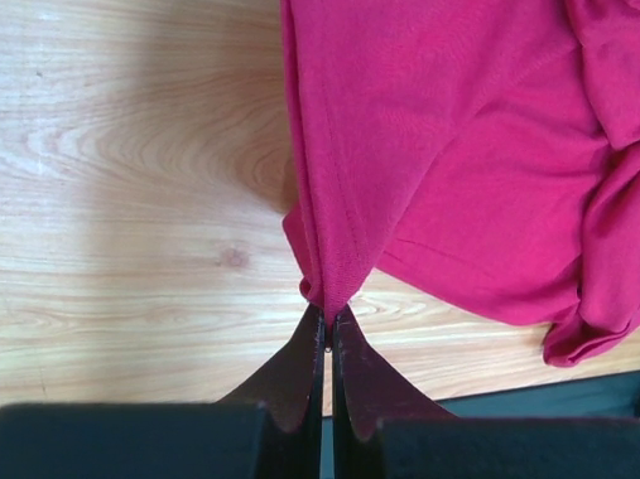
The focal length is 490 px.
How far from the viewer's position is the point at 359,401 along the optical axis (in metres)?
0.08

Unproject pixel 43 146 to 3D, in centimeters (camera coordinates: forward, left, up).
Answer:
(20.8, 11.5, 3.9)

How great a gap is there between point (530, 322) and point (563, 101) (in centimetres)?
15.3

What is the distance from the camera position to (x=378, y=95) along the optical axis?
0.788ft

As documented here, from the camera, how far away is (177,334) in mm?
264

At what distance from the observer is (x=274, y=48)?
22.5 cm

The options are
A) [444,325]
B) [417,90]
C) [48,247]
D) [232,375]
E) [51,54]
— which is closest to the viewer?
[51,54]

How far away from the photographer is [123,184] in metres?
0.23

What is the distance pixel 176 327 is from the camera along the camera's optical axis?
0.861ft

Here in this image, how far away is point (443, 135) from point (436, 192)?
3.7 centimetres

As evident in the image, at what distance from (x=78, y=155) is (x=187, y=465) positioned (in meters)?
0.21

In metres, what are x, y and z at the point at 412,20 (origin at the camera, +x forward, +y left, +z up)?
(0.232, -0.044, 0.103)

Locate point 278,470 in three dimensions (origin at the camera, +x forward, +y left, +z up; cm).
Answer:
(4.4, 0.4, -2.1)

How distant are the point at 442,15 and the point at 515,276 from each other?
0.18 metres

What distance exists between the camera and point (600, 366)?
1.401ft

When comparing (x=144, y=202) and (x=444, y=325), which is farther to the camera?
(x=444, y=325)

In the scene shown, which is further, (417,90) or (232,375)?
(232,375)

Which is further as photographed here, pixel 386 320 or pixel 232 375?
pixel 386 320

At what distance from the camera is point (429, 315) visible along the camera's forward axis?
32.6cm

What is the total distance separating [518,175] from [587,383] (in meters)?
0.24

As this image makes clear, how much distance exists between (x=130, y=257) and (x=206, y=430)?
8.79 inches

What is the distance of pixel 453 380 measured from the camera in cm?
36.1

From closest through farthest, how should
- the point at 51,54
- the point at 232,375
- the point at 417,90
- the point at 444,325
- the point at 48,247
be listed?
the point at 51,54
the point at 48,247
the point at 417,90
the point at 232,375
the point at 444,325
